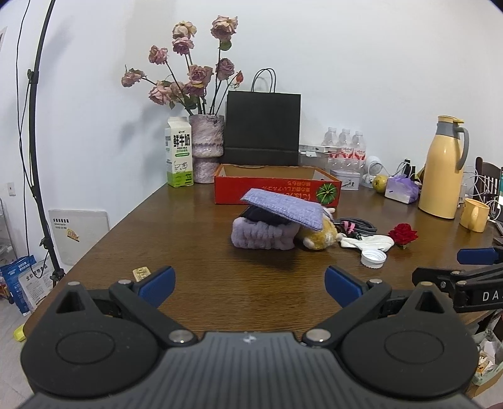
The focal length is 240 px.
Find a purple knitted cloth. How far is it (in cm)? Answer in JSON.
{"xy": [284, 208], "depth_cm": 26.3}
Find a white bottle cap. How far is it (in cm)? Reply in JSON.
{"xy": [373, 259], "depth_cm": 31.4}
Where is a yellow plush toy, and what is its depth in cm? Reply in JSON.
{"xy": [319, 238], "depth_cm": 35.2}
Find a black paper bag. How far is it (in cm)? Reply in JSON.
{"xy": [262, 126], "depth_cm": 75.7}
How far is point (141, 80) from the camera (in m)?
0.776
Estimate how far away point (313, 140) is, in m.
0.885
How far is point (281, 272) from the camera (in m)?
0.312
